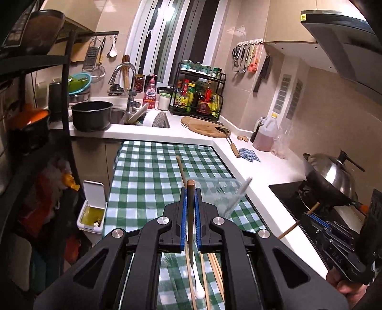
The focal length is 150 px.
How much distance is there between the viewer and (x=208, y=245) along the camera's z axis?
6.3cm

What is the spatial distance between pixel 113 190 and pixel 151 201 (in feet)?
0.427

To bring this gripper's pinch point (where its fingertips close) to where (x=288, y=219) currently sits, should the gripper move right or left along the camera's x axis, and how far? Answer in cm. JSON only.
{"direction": "right", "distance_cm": 32.6}

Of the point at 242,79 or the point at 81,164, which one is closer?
the point at 81,164

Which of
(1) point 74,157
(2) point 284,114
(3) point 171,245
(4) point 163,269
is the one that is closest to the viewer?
(3) point 171,245

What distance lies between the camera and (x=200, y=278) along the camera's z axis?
243 mm

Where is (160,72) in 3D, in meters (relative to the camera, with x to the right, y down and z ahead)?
(-0.273, -0.727, 1.138)

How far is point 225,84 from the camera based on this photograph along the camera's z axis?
1.117 m

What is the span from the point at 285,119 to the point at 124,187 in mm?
1014

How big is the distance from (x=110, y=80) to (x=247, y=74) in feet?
2.944

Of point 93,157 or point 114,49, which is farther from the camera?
point 114,49

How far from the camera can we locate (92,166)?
2.334ft

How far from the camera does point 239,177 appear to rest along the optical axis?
22.49 inches

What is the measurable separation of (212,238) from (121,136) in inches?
28.17

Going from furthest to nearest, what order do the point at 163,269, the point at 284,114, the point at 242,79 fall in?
the point at 242,79, the point at 284,114, the point at 163,269

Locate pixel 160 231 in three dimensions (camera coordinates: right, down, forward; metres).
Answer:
(-0.016, 0.041, 0.070)

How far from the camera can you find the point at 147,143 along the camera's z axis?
72.2cm

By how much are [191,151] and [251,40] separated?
90.5 cm

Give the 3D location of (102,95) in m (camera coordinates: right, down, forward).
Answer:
(-0.746, -0.503, 0.996)

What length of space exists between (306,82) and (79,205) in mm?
1727

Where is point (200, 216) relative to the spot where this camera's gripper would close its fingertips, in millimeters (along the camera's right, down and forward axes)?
(6, 4, -45)

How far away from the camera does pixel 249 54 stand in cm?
79.0

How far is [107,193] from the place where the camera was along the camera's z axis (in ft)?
2.741

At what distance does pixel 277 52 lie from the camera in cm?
69.2

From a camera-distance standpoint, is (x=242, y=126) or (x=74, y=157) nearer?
(x=74, y=157)

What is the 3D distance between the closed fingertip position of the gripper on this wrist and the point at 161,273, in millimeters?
257

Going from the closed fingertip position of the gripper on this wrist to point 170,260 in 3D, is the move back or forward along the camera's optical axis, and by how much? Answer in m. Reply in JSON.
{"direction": "forward", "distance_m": 0.143}
